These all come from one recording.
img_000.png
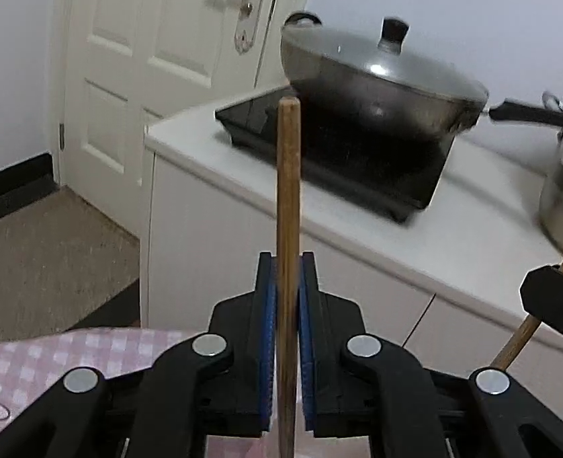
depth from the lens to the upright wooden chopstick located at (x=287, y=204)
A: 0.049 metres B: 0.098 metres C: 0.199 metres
B
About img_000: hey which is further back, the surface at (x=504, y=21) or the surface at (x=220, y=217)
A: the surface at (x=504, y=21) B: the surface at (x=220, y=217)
A
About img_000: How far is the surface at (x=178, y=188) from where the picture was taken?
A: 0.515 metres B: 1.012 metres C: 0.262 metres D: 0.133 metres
A
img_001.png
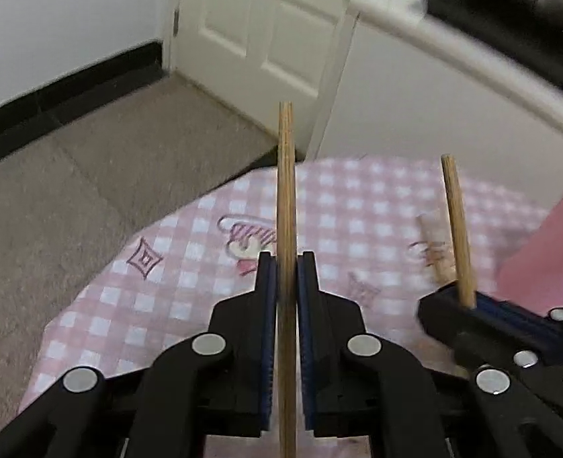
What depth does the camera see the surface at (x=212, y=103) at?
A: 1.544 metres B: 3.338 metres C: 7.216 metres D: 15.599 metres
A
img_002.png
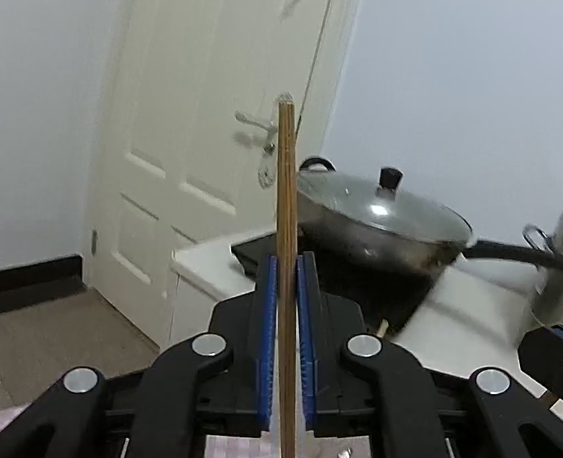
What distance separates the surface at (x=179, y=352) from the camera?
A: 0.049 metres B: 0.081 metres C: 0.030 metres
B
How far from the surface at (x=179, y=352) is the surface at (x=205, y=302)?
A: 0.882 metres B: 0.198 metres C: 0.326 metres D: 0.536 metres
D
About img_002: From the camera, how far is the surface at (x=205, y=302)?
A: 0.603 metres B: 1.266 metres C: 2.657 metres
A
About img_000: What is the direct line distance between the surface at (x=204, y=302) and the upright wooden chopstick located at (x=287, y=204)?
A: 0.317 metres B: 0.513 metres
B
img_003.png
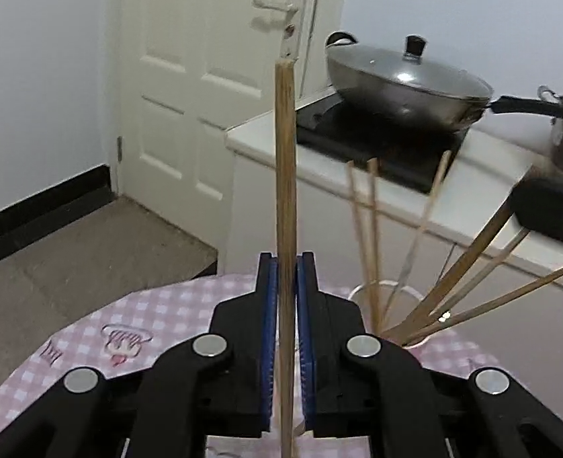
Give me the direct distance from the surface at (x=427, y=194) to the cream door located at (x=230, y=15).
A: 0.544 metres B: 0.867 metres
B
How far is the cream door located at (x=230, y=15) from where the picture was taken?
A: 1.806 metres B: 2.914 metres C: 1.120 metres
C
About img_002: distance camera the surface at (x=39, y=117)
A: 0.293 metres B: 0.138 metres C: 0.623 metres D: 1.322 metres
D
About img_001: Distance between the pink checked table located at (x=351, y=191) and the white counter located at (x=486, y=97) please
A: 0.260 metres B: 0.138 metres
A
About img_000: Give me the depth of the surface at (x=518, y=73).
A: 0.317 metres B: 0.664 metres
B
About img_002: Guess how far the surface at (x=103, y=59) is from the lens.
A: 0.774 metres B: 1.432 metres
B
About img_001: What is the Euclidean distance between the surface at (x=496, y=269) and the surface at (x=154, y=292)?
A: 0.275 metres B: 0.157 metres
A
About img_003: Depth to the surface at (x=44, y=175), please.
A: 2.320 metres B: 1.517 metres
B
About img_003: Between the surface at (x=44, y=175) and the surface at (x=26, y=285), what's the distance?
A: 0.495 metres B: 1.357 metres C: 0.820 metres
A
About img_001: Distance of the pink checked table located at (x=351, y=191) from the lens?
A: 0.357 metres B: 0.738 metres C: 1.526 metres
A
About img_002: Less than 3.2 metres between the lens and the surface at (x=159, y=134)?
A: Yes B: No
A
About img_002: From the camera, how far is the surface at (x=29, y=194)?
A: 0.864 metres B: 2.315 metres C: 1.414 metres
C
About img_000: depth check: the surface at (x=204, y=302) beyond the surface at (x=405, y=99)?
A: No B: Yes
B
